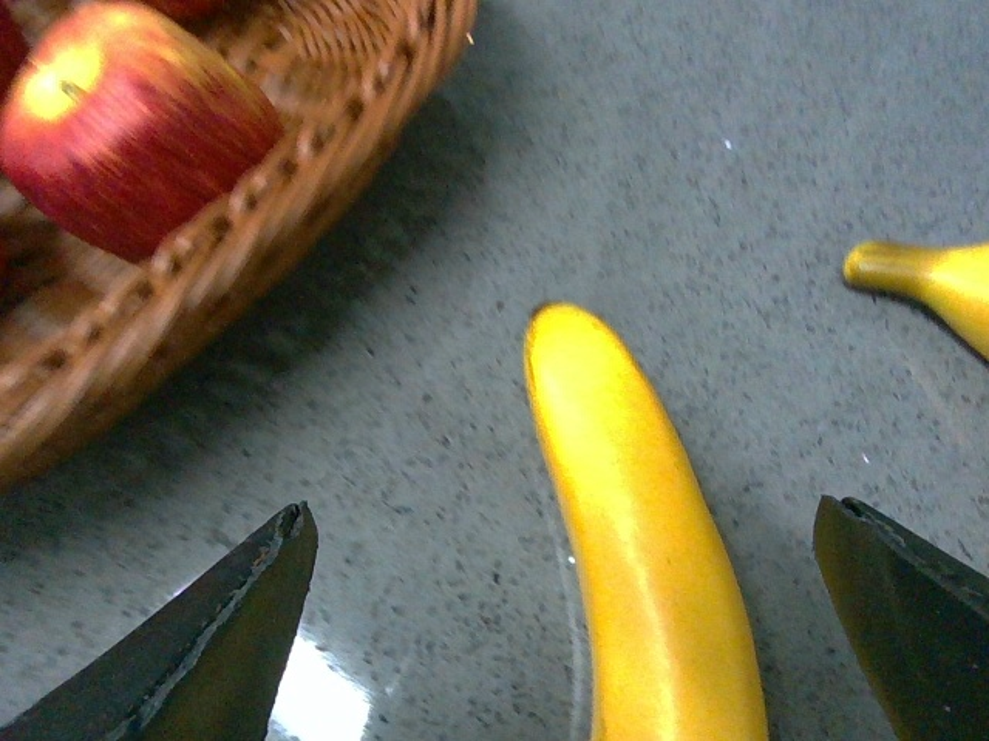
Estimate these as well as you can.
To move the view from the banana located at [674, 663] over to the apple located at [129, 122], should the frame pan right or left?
left
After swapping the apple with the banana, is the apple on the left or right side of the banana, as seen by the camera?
right
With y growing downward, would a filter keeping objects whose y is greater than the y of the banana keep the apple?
no
